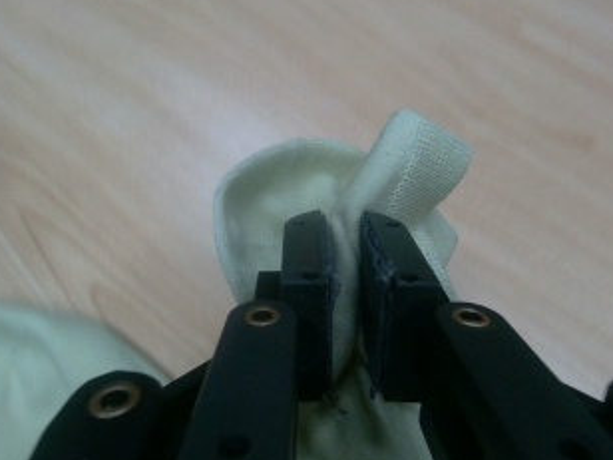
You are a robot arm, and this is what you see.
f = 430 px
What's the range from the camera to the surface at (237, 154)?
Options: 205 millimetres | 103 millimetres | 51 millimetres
205 millimetres
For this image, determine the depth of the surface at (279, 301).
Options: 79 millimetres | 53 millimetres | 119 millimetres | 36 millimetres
79 millimetres
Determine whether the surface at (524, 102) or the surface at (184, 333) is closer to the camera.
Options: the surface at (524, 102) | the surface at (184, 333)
the surface at (184, 333)
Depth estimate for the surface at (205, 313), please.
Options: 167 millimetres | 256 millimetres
167 millimetres
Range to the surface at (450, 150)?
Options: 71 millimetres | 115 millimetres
115 millimetres
